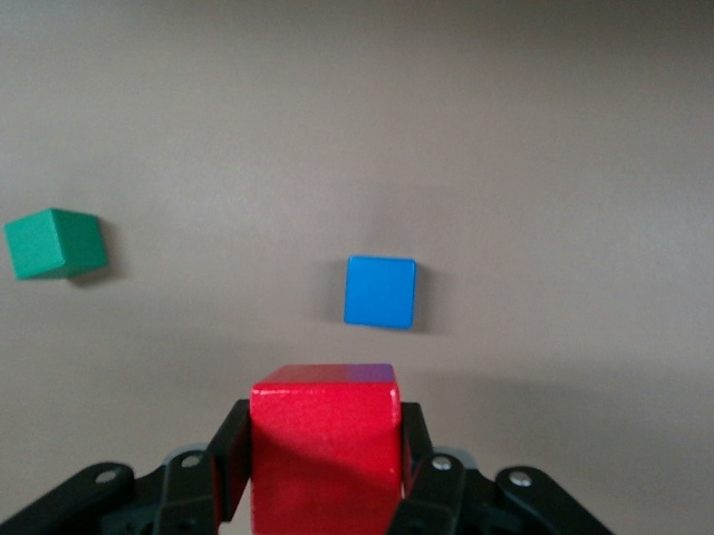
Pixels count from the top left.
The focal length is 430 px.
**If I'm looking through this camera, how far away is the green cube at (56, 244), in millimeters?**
353 millimeters

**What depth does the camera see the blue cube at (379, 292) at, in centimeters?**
29.9 centimeters

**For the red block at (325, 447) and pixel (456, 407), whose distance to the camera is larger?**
pixel (456, 407)

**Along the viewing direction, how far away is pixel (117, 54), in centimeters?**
39.7 centimeters

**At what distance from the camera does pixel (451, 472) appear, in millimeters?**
111 millimeters

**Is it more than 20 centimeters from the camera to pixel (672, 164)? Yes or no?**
yes

